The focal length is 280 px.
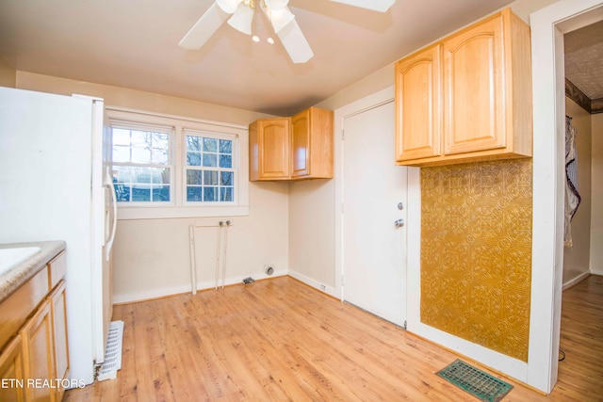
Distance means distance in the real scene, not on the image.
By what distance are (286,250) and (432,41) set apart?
122 inches

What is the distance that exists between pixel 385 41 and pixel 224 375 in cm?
269

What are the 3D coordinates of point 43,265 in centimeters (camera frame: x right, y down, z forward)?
(-117, 29, 126)

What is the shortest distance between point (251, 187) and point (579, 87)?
13.8ft

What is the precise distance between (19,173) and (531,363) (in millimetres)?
3191

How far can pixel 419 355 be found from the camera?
80.0 inches

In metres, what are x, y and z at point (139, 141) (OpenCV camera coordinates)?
(-1.87, -0.69, 3.20)

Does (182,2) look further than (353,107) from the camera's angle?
No

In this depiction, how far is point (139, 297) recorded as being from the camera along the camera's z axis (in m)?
3.14

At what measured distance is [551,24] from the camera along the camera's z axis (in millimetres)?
1573

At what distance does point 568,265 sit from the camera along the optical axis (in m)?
3.47

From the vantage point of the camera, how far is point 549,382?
1.61 meters

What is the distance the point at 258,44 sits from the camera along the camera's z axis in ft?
7.23

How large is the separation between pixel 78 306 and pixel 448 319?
99.4 inches

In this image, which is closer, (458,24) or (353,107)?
(458,24)

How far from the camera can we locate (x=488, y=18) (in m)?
1.59

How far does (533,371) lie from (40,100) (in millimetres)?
3319

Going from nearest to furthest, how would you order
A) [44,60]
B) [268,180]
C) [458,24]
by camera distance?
[458,24] → [44,60] → [268,180]

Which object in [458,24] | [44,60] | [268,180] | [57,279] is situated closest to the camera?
[57,279]

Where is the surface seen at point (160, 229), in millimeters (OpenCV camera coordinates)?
(-1660, 333, 3266)

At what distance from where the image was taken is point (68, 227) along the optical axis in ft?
5.49

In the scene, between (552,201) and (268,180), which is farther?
(268,180)

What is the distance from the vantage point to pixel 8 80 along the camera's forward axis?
7.95 ft
